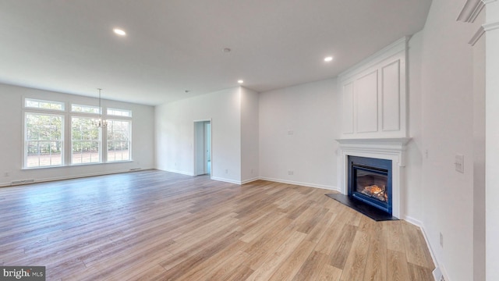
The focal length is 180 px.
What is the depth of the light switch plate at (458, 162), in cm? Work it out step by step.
Endpoints: (459, 154), (459, 172)
Actual size ≈ 13.4 cm
Size in the image = 172 - 154 = 18 px
Distance = focal length × actual size / size in the image = 180 × 13.4 / 18 = 134.0 cm
